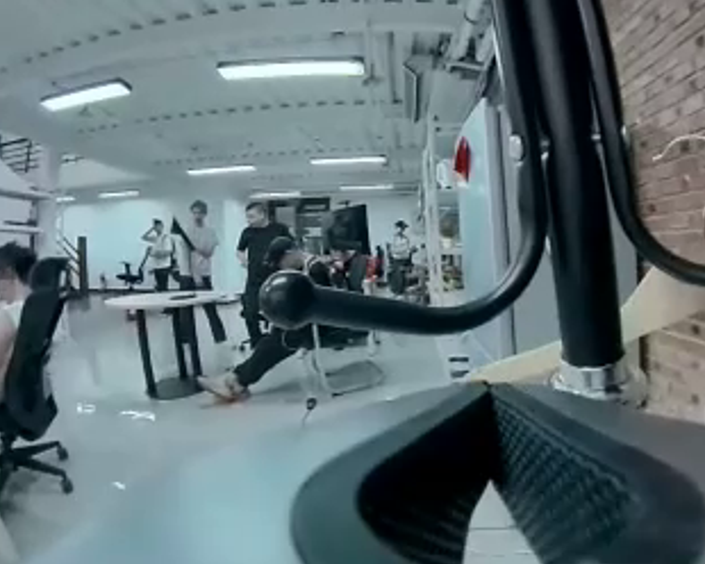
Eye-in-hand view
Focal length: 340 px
Q1. Okay, the rack seen at column 544, row 98 versus point column 339, row 151: which one's closer to the camera? Don't guess: give "None" if it isn't shown.
A1. The rack seen at column 544, row 98

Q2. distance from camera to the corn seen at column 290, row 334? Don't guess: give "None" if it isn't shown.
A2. None

Q3. distance camera point column 219, row 101
A3. 3.75 metres

Q4. Which is closer to the camera if you compare point column 267, row 1 and point column 390, row 167?
A4. Point column 267, row 1

